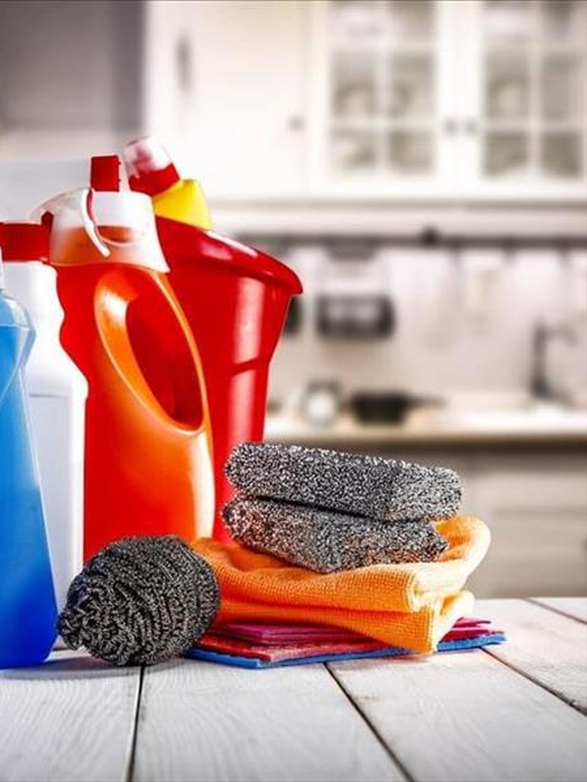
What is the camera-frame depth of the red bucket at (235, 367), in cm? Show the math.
Opposite edges: (163, 217), (222, 536)
Actual size across the view ≈ 22.2 cm
Apparent size = √((222 − 163)² + (536 − 217)²) = 324 px
Focal length ≈ 1270 px
Distance from the camera = focal length × actual size / apparent size = 1270 × 22.2 / 324 = 87.0 cm
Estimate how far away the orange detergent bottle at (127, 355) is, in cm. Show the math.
Opposite edges: (107, 155), (153, 534)
Actual size across the view ≈ 23.3 cm
Apparent size = √((153 − 107)² + (534 − 155)²) = 382 px
Distance from the camera = focal length × actual size / apparent size = 1270 × 23.3 / 382 = 77.5 cm
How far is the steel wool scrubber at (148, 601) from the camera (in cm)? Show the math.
Opposite edges: (64, 605), (219, 605)
Actual size across the view ≈ 7.7 cm
Apparent size = 219 − 64 = 155 px
Distance from the camera = focal length × actual size / apparent size = 1270 × 7.7 / 155 = 63.1 cm
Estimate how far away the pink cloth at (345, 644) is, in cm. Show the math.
Opposite edges: (194, 646), (504, 639)
Actual size across the view ≈ 16.4 cm
Apparent size = √((504 − 194)² + (646 − 639)²) = 310 px
Distance from the camera = focal length × actual size / apparent size = 1270 × 16.4 / 310 = 67.2 cm
